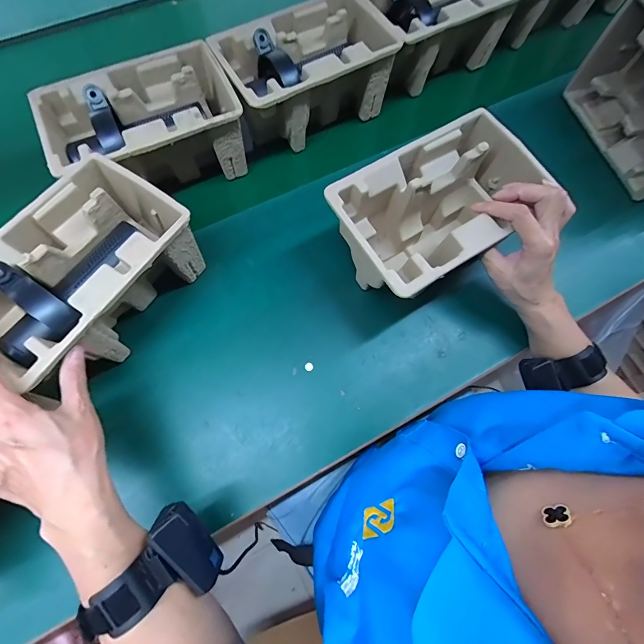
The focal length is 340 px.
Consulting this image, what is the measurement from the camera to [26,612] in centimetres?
33.7

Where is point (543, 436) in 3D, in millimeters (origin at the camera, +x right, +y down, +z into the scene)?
(130, 68, 203)

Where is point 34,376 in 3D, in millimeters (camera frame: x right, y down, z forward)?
(-244, 47, 293)

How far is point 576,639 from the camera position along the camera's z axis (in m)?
0.133

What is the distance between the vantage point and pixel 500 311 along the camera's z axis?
1.425ft

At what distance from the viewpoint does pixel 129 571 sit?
10.16 inches

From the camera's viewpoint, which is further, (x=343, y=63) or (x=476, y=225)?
(x=343, y=63)

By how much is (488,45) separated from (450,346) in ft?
1.620

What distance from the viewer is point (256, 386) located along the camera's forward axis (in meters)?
0.403

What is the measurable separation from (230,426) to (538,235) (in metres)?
0.379

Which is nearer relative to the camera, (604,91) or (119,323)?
(119,323)

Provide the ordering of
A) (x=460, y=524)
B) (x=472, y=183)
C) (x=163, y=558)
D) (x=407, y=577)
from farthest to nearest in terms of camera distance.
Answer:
(x=472, y=183), (x=163, y=558), (x=407, y=577), (x=460, y=524)

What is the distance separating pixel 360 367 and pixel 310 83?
357 mm

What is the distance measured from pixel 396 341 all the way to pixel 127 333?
1.073ft

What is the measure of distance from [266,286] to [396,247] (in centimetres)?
17.9

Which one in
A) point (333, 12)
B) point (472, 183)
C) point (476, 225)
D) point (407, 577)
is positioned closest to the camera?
point (407, 577)

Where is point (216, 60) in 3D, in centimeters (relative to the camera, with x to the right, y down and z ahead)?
(-13.3, -33.0, 43.4)

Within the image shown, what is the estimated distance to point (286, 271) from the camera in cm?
45.0

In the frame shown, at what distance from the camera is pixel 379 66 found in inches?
18.30

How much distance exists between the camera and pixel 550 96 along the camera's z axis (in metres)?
0.580

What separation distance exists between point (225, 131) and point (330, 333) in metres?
0.281

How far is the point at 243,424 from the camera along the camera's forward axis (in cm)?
38.7
